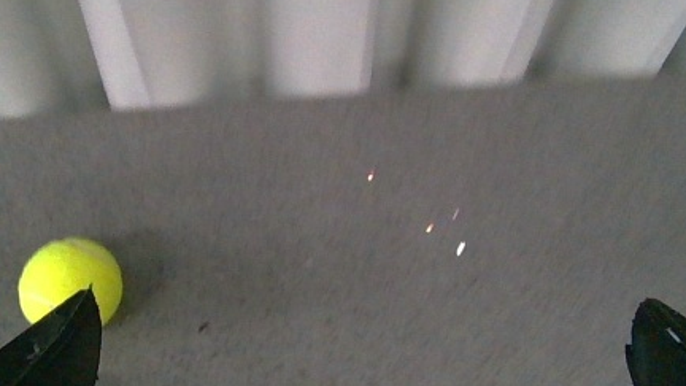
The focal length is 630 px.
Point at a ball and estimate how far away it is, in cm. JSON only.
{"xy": [69, 266], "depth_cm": 43.8}
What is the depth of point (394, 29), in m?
0.586
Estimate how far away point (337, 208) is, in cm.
55.7
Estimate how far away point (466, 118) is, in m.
0.637
